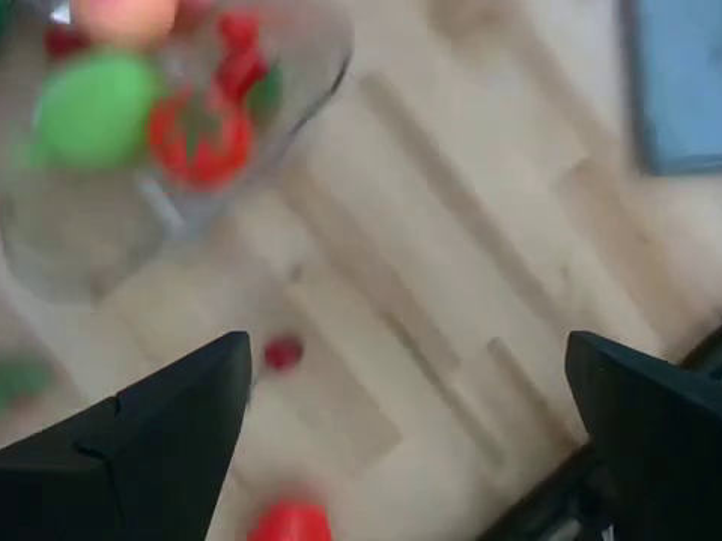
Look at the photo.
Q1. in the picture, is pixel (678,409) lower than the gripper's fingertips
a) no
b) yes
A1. b

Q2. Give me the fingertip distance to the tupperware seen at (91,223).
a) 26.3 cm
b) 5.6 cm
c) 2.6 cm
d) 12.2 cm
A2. a

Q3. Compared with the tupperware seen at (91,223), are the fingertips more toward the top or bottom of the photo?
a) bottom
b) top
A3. a

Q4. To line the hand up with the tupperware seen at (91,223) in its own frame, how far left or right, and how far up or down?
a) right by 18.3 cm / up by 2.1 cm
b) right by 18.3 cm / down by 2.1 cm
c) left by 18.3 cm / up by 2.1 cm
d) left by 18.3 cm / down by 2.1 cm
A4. d

